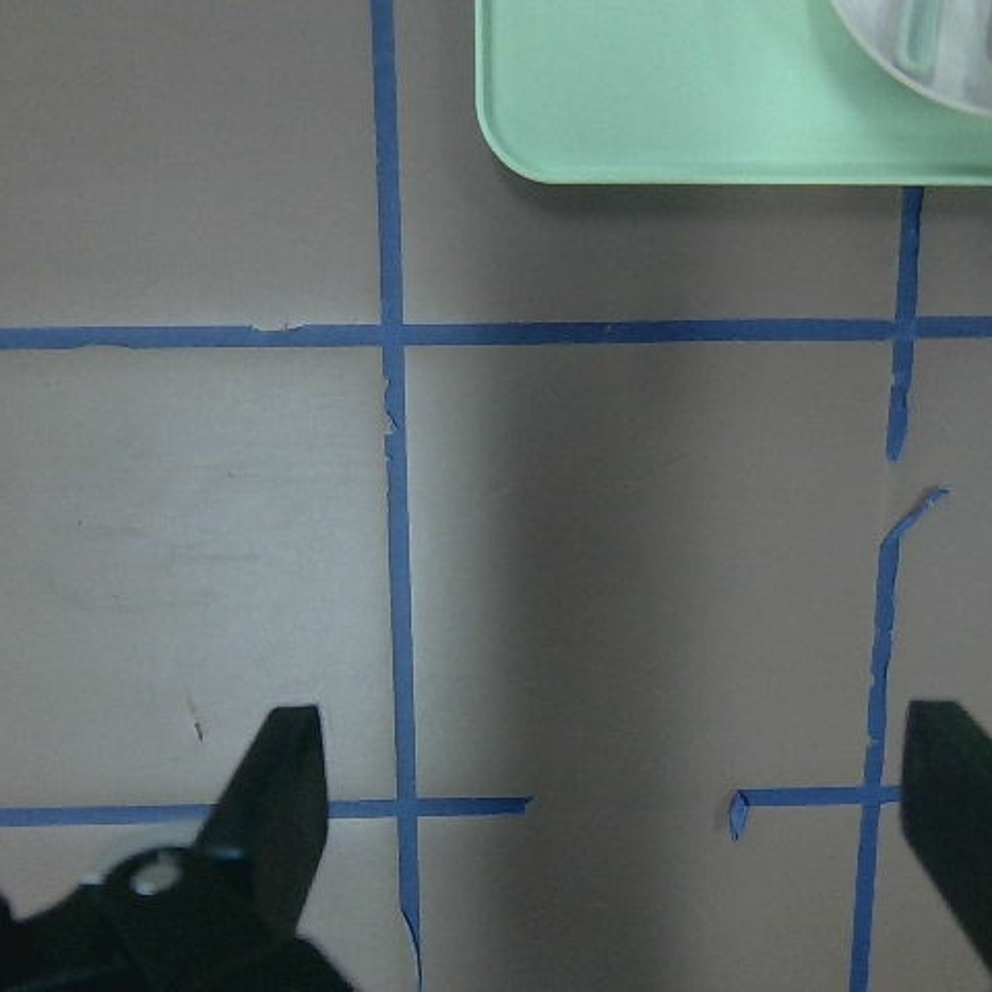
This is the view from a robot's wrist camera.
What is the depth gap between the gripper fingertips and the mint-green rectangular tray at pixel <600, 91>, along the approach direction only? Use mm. 303mm along the approach axis.
